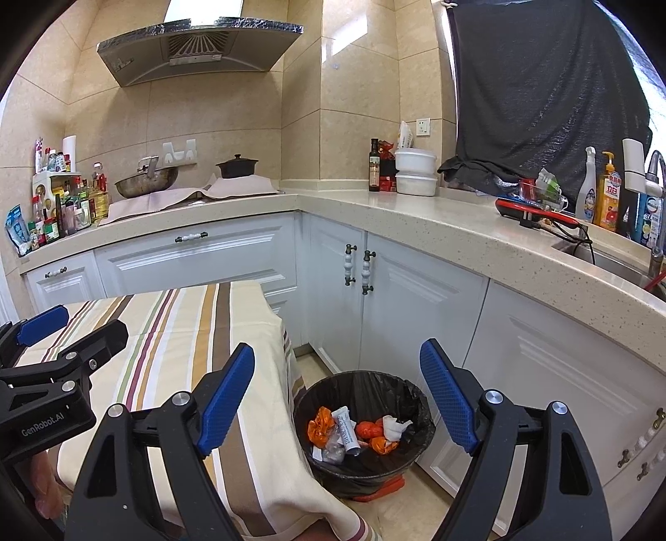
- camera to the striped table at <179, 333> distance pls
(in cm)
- 39.2 centimetres
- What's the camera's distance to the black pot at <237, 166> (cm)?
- 97.1 centimetres
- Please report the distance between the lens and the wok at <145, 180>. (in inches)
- 28.4 inches
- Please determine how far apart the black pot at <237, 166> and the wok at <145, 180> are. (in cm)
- 40.5 centimetres
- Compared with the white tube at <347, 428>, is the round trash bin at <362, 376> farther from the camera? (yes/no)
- yes
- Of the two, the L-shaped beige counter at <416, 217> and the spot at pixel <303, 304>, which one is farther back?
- the spot at pixel <303, 304>
